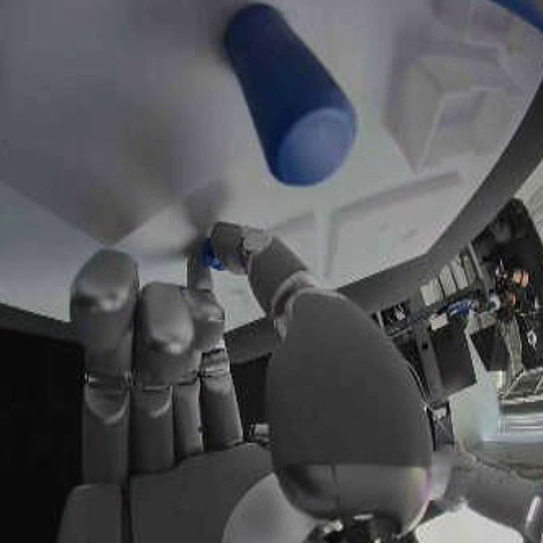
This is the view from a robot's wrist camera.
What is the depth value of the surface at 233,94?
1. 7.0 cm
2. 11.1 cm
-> 1.
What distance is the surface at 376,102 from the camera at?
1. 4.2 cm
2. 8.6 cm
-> 2.
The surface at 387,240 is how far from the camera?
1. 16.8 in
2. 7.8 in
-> 2.
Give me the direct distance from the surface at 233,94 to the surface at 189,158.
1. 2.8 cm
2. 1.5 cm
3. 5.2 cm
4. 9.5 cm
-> 1.
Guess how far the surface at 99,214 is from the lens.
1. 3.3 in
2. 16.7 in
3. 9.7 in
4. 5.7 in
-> 1.
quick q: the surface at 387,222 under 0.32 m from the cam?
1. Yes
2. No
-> 1.
